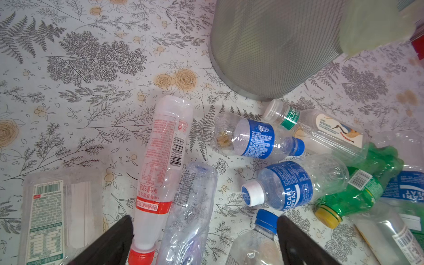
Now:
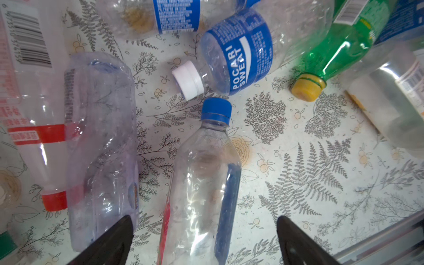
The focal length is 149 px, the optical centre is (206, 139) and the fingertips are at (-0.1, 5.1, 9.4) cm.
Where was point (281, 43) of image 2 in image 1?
[316, 189]
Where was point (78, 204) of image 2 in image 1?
out of view
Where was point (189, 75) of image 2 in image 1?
[257, 192]
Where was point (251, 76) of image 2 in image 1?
[296, 205]
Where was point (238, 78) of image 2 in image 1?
[289, 206]
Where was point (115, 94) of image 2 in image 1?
[208, 191]
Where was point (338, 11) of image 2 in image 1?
[350, 177]
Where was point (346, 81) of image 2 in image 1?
[355, 217]
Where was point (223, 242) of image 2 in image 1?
out of view
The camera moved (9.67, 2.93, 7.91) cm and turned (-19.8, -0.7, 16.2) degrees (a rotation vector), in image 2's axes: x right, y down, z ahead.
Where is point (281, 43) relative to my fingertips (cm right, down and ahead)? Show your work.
Same point in image 1: (316, 189)
Lens distortion: small, but non-square pixels can throw off triangulation
Depth ≈ 13.5 cm
Right of the camera ≈ 6.9 cm
Down from the camera ≈ -8.2 cm
Offset = (right, down, depth) − fingertips = (6.9, -8.2, 13.5) − (-0.1, 5.1, 9.4) = (7.0, -13.3, 4.1) cm
Between the fingers? no
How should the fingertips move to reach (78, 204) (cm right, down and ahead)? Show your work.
Same point in image 1: out of view, so can't triangulate
Depth ≈ 12.6 cm
Right of the camera ≈ -10.8 cm
Down from the camera ≈ 5.2 cm
Offset = (right, down, depth) − fingertips = (-10.8, 5.2, 12.6) − (-0.1, 5.1, 9.4) = (-10.7, 0.1, 3.2) cm
Between the fingers? no
